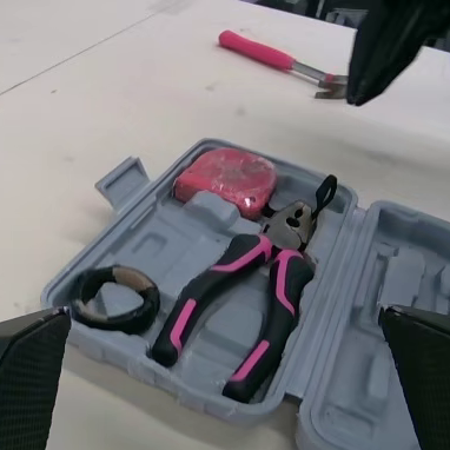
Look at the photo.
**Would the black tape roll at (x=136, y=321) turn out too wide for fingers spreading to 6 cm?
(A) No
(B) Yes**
(A)

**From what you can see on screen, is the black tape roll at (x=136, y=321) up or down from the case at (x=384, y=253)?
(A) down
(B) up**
(A)

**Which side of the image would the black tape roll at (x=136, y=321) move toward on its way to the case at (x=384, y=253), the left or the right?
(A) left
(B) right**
(B)

